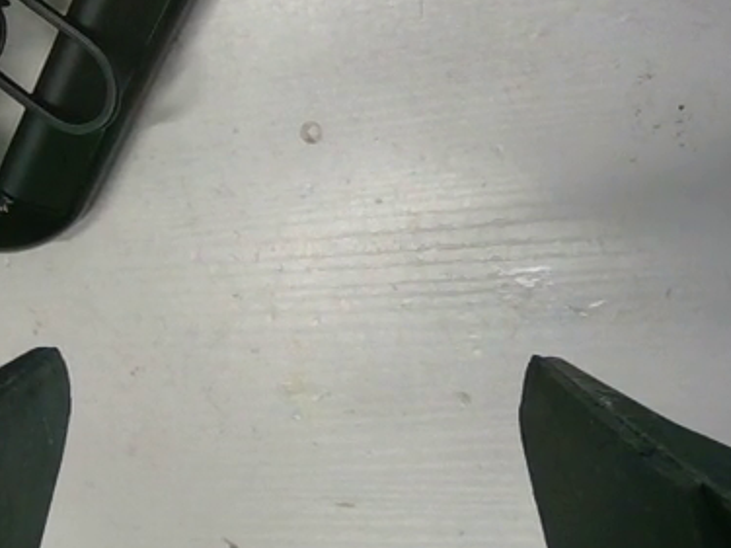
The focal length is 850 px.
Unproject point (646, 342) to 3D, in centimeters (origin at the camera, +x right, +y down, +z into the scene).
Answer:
(7.3, 1.8, 22.7)

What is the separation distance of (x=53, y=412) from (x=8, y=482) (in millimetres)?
23

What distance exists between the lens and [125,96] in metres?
0.231

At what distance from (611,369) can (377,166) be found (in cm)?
8.3

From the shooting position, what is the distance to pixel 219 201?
25.0 centimetres

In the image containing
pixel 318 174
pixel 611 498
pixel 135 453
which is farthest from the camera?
pixel 135 453

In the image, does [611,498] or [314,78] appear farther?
[314,78]

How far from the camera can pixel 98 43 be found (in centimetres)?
21.8

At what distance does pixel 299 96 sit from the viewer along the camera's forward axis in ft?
0.759

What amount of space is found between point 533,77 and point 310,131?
0.061 m

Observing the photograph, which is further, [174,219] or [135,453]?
[135,453]

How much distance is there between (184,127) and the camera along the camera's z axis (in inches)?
9.64

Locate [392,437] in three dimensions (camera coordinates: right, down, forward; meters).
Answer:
(0.008, 0.050, 0.261)

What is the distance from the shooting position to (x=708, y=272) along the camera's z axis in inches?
8.51

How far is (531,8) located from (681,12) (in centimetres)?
3.4

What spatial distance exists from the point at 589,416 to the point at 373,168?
12.9cm

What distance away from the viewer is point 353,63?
0.735 feet

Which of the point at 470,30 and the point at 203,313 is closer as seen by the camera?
the point at 470,30

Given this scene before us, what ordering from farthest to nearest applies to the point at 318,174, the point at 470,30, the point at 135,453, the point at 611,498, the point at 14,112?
1. the point at 135,453
2. the point at 14,112
3. the point at 318,174
4. the point at 470,30
5. the point at 611,498

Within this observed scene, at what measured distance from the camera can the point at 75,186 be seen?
0.807 feet

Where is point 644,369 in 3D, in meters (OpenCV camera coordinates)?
(0.074, 0.025, 0.230)

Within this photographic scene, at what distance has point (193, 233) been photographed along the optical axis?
0.256 meters

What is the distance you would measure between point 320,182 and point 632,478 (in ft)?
0.498
